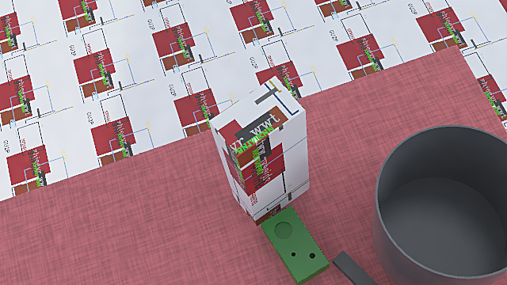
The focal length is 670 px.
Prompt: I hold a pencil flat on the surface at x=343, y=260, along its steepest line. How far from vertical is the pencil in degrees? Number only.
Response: 90

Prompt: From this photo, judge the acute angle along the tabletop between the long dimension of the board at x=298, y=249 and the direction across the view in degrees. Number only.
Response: 60

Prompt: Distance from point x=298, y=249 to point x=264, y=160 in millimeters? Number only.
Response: 125

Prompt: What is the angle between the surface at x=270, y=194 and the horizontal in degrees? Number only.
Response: 90

